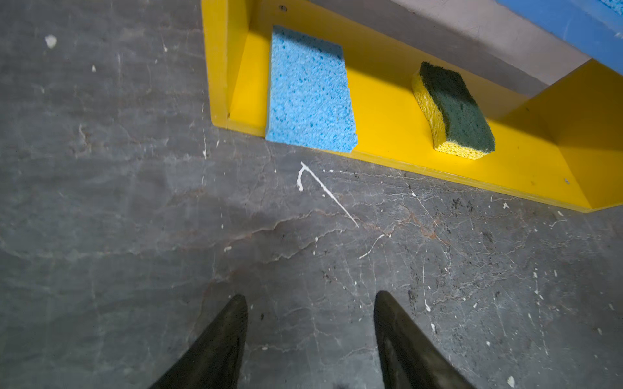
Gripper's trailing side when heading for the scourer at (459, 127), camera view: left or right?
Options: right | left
left

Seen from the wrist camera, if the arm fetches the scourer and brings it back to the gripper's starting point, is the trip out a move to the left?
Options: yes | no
no

